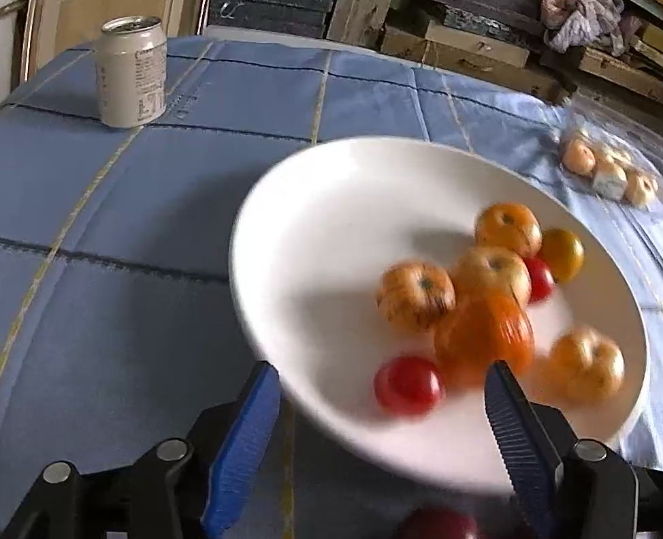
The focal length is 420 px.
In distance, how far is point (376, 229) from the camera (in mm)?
271

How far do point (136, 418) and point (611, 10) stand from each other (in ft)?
5.023

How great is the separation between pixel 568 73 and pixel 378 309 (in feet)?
4.340

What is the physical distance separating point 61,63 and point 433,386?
1.740 ft

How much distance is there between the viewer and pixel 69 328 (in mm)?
191

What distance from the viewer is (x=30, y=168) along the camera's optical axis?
262mm

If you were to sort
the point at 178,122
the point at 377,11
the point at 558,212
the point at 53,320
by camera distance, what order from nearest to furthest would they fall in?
the point at 53,320, the point at 558,212, the point at 178,122, the point at 377,11

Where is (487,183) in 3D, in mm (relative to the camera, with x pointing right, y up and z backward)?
(121, 67, -306)

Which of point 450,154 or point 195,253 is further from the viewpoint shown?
point 450,154

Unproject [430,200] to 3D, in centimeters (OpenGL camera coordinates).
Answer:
(7.3, 5.1, -30.0)

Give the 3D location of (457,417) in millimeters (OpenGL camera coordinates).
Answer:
(59, -72, -186)

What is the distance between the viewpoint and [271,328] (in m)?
0.187

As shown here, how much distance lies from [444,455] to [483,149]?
0.331 metres

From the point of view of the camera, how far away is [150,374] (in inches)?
7.32

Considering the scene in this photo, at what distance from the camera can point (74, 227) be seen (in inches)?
9.32

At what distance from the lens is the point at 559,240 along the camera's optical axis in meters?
0.247

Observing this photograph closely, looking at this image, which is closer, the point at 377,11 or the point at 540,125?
the point at 540,125

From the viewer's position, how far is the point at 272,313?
0.196 m

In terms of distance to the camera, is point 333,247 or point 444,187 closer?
point 333,247

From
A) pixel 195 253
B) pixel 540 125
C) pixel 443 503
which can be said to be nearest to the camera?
pixel 443 503

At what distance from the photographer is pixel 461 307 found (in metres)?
0.181

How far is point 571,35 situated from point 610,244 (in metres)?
1.019

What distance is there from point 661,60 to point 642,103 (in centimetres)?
18.9
